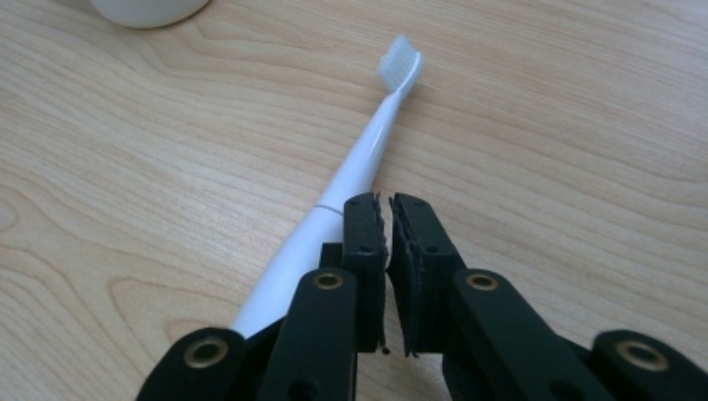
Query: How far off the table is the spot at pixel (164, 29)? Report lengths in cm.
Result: 0.0 cm
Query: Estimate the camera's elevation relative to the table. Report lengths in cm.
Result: 12.0 cm
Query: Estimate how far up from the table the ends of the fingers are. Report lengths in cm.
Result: 1.7 cm
